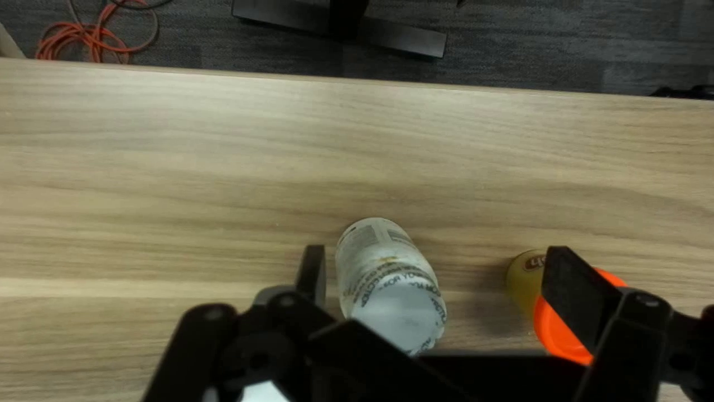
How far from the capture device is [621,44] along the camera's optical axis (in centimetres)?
134.8

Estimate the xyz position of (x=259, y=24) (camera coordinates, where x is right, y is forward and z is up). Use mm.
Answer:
(-301, 1234, 539)

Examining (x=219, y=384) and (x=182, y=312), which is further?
(x=182, y=312)

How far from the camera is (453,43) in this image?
1.295 m

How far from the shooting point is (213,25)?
49.05 inches

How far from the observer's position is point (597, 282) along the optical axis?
0.127 metres

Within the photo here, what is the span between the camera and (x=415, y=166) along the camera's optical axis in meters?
0.241

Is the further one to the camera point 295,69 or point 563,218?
point 295,69

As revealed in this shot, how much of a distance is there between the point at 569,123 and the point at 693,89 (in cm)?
158.3

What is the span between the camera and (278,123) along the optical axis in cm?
22.9

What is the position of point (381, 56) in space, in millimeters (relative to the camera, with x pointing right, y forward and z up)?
(72, 1290, 463)

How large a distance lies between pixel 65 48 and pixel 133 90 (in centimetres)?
133.6

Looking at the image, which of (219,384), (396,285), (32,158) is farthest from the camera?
(32,158)

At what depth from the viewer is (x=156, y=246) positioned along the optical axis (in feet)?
0.776

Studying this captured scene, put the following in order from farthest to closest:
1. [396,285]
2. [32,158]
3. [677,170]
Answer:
[677,170], [32,158], [396,285]

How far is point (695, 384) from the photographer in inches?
4.42

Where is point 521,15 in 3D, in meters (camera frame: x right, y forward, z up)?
(0.513, 1.296, 0.596)

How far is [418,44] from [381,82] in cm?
107.6

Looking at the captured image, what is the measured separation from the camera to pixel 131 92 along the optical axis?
0.220m

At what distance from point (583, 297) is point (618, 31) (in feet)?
5.090

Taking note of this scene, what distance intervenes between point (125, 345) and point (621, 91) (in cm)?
160.0

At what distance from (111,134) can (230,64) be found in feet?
3.776
